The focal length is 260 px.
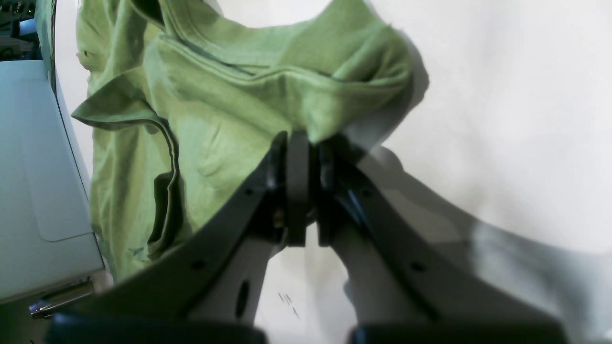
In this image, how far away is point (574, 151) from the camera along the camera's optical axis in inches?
2.57

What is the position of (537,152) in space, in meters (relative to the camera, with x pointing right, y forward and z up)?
(0.063, 0.070, 0.005)

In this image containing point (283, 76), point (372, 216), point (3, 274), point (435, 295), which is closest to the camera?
point (435, 295)

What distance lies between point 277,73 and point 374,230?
2.91 inches

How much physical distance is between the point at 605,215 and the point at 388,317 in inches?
2.34

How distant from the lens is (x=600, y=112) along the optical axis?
61 millimetres

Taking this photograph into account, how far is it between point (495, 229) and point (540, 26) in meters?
0.056

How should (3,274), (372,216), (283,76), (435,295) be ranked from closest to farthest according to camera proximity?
(435,295)
(372,216)
(283,76)
(3,274)

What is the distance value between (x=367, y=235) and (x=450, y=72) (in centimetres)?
5.7

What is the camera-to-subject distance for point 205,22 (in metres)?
0.140

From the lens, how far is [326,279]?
5.02 inches

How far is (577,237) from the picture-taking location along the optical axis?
0.221 ft

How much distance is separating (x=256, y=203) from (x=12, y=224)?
0.590 meters

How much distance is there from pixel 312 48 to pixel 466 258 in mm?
92

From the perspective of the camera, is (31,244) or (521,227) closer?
(521,227)

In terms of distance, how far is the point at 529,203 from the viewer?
0.073 meters

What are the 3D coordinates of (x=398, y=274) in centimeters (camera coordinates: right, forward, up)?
(1.9, 5.5, -2.2)

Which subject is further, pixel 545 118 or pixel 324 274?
pixel 324 274

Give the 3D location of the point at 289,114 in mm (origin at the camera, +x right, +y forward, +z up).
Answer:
(-7, 113, 25)

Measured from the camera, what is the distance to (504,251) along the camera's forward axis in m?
0.079

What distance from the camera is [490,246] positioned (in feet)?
0.265

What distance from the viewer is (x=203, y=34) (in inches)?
5.45

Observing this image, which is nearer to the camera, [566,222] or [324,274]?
[566,222]
